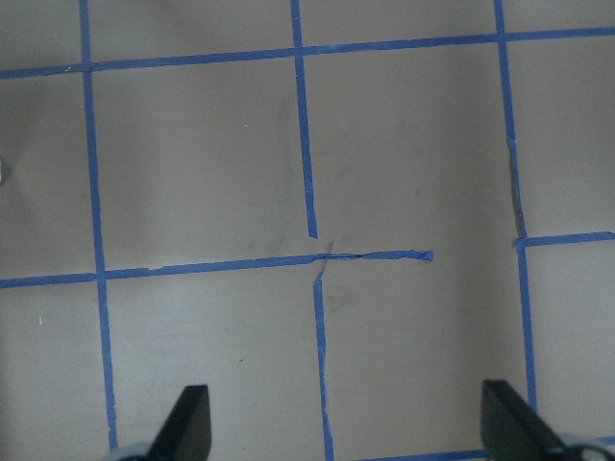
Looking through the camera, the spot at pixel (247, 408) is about 51.0 centimetres away.
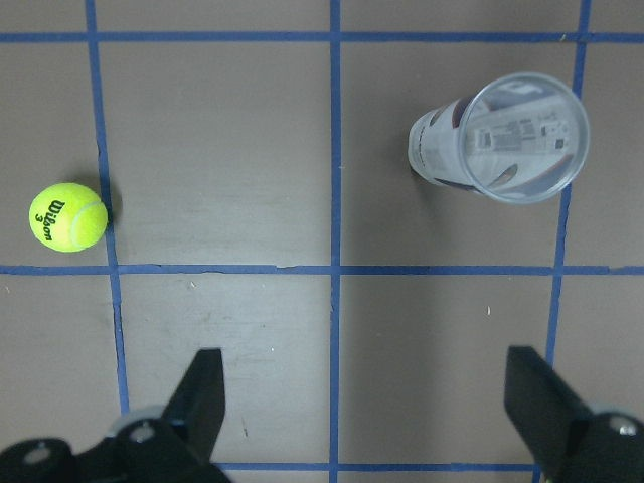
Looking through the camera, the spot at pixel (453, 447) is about 54.6 centimetres away.
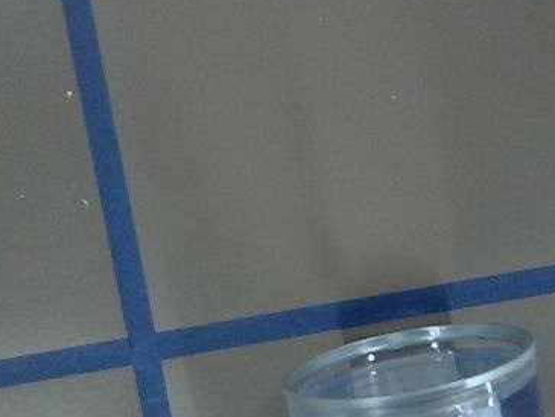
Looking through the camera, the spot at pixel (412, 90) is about 24.6 centimetres away.
